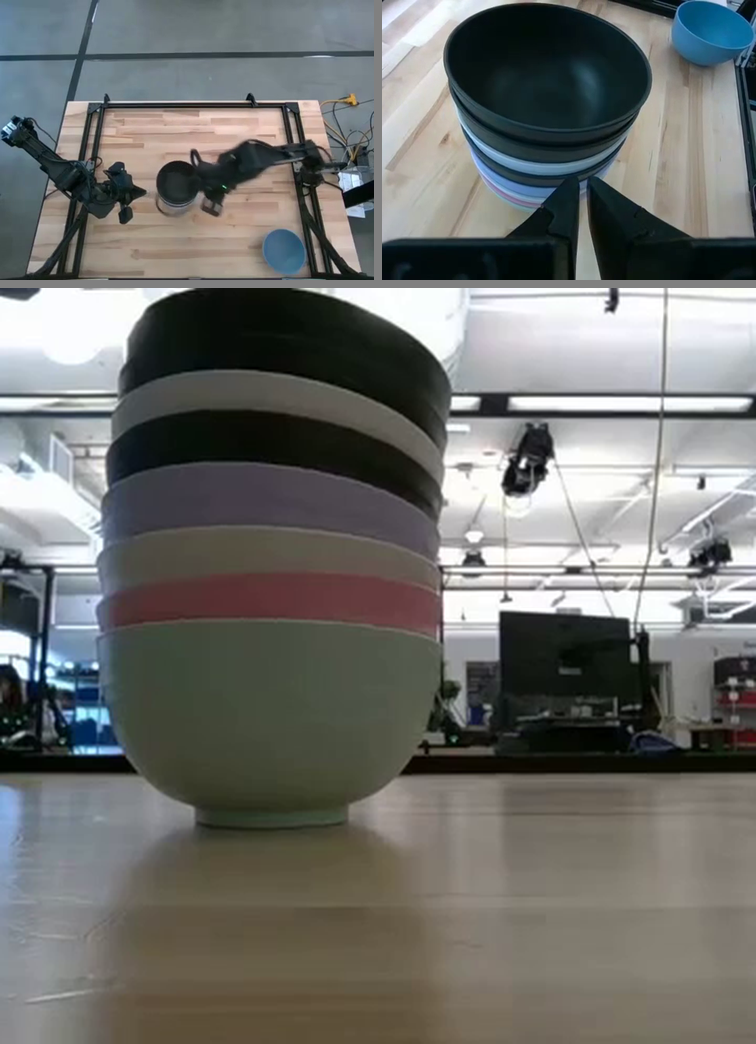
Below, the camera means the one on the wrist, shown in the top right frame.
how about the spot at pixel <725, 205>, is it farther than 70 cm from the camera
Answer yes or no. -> no
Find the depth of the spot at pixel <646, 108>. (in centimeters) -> 44.2 cm
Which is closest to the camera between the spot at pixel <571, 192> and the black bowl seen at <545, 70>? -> the spot at pixel <571, 192>
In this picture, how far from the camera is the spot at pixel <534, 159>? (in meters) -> 0.172 m
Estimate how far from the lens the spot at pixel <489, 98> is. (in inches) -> 9.1 in
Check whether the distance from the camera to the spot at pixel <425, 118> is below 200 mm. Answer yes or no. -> no
